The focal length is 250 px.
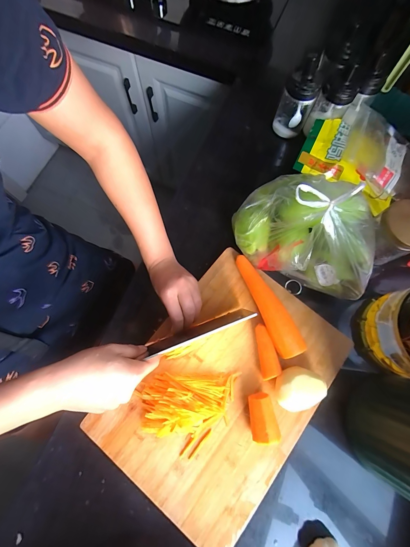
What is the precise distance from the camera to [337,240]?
1.151 ft

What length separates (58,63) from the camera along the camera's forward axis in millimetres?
224

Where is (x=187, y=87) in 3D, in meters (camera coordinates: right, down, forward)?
(-0.048, -0.505, 0.687)

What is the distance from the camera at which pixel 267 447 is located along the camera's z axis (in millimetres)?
379

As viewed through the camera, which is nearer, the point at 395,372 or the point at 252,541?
the point at 252,541

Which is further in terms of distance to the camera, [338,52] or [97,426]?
[338,52]

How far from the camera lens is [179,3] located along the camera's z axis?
0.63 m

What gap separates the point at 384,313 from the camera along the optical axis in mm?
438

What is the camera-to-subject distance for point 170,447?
0.37 meters

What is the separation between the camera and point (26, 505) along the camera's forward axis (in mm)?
372

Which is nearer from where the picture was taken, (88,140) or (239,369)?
(88,140)

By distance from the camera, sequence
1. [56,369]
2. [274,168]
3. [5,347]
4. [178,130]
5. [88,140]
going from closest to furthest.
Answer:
[56,369]
[88,140]
[5,347]
[274,168]
[178,130]

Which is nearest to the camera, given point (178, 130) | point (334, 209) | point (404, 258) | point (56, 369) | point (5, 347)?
point (56, 369)

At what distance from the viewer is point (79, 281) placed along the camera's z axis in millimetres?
518

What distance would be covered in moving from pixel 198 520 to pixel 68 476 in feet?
0.66

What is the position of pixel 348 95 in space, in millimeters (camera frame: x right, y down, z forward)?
(259, -320, 454)

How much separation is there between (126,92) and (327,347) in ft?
2.86

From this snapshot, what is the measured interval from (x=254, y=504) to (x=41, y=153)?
1.61 m

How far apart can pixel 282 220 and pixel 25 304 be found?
41.4cm

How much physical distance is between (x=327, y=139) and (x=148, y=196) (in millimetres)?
359

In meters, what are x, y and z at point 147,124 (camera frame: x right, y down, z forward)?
(-0.194, -0.506, 0.854)

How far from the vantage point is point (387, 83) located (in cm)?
48.6

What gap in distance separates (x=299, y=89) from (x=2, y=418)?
62.6 centimetres
